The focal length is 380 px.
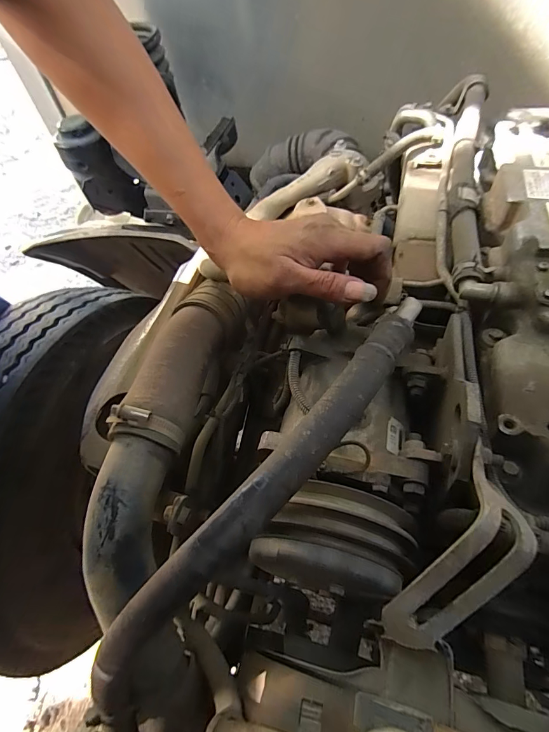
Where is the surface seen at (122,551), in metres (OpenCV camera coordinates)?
(-0.110, 0.135, 0.277)

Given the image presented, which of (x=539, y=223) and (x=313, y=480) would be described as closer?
(x=313, y=480)

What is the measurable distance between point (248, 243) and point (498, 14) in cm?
64.0

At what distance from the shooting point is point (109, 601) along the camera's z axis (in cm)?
27.6

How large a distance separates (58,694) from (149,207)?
1.095 metres

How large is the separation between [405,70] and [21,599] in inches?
41.12

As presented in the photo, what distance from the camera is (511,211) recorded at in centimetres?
37.2

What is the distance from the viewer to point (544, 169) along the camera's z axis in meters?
0.388

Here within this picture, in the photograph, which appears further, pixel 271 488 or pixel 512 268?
pixel 512 268

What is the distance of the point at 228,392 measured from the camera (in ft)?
1.465

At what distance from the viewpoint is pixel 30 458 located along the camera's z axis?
1.722 ft

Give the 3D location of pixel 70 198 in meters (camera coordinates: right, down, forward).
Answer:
(-1.182, -0.969, 2.215)

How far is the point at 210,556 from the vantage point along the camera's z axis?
206mm

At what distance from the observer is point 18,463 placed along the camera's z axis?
1.697ft

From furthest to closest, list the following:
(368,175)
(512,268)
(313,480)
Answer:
(368,175), (512,268), (313,480)

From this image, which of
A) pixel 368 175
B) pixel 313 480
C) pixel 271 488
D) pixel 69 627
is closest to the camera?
pixel 271 488

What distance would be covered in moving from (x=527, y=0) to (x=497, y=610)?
0.817m

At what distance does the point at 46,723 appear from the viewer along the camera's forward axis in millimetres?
848

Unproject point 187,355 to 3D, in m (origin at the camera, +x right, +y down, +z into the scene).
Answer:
(-0.080, -0.010, 0.353)

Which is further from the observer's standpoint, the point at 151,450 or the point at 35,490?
the point at 35,490

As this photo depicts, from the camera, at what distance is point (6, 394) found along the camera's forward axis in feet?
1.696

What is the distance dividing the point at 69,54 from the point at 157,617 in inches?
14.80

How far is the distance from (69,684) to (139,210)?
108.1cm
